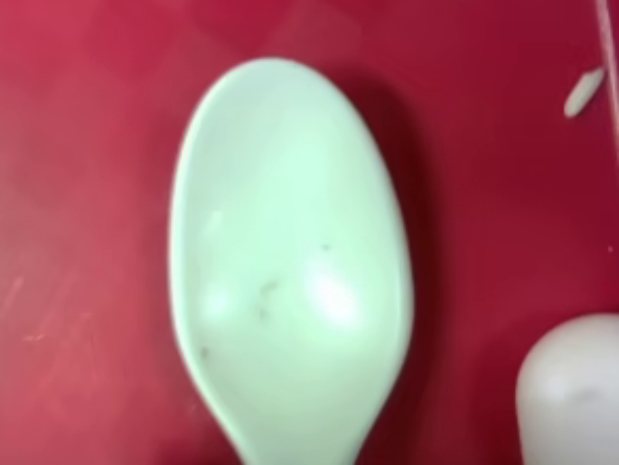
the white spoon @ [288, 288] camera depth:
9.2 centimeters
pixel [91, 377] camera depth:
10.5 centimeters
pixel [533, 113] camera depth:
9.7 centimeters
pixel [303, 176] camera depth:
9.2 centimeters
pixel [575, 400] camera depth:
9.1 centimeters
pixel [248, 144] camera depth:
9.2 centimeters
